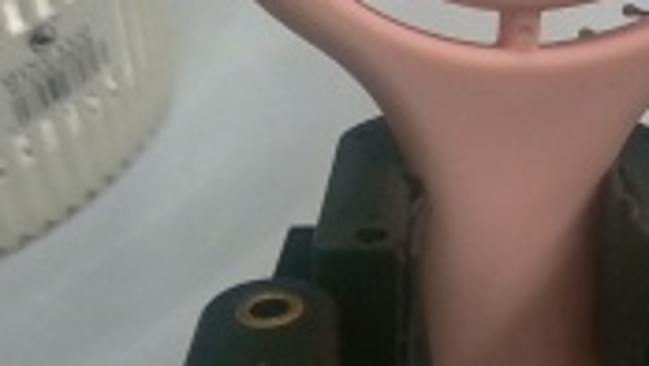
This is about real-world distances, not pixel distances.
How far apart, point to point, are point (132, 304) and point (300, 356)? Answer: ~7.1 in
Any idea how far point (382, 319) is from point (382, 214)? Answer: ~0.4 in
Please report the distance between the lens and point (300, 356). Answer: ~2.6 in
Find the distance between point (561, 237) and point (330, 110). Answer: ~8.2 in
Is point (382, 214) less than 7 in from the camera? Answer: yes
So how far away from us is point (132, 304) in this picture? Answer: ~9.4 in
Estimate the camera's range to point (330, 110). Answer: ~11.5 in
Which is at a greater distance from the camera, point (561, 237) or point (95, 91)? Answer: point (95, 91)
